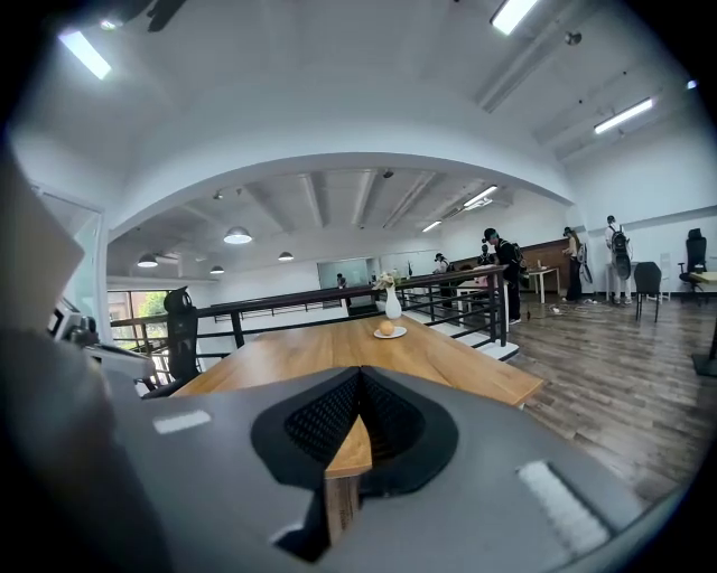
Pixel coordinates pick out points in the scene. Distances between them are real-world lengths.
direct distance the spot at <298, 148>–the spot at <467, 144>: 183.4 cm
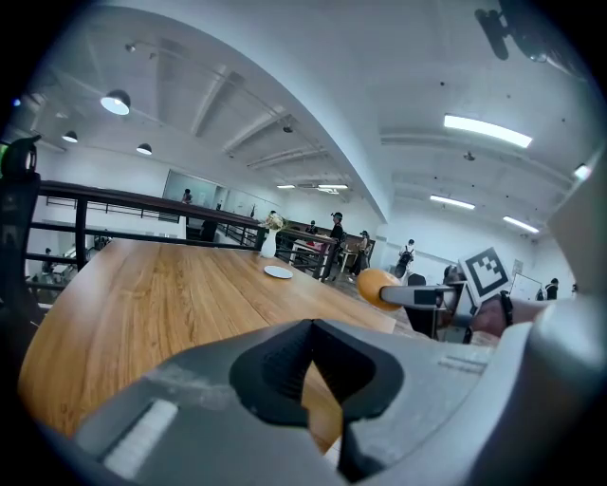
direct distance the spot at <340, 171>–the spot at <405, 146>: 229.8 cm
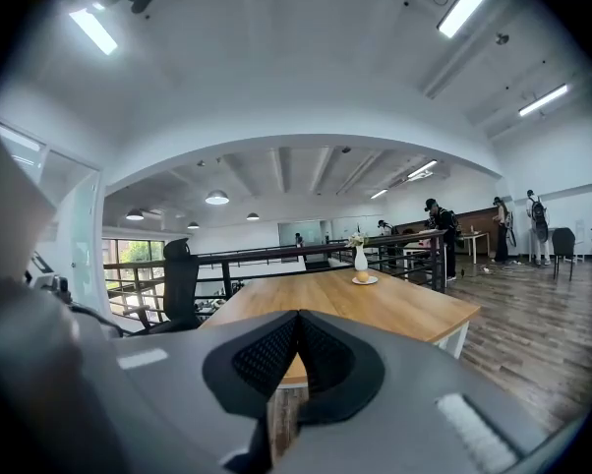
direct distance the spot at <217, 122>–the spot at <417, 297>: 222.2 cm
